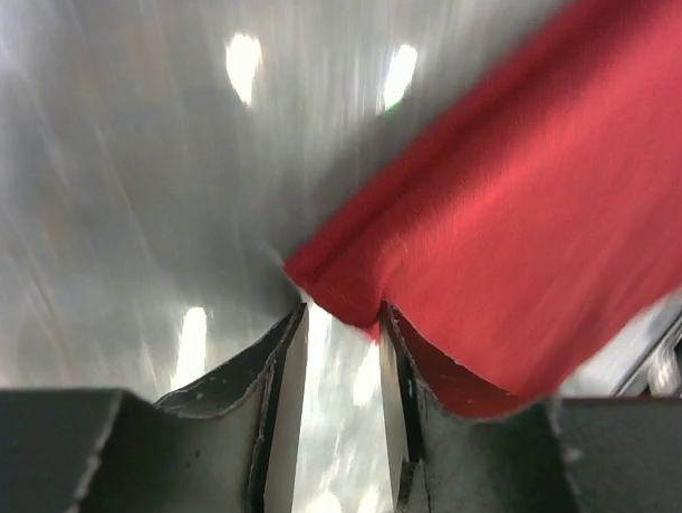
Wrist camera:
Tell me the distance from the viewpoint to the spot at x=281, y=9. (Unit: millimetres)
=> ~95 millimeters
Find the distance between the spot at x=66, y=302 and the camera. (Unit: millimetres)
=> ~110 millimeters
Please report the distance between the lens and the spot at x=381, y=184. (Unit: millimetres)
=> ~132 millimeters
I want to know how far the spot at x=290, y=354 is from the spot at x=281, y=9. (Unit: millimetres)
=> ~76 millimeters
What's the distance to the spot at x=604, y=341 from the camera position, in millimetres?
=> ~285 millimeters
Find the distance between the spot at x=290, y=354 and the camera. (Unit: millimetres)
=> ~99 millimeters
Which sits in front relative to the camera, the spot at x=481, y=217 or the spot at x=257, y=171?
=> The spot at x=257, y=171
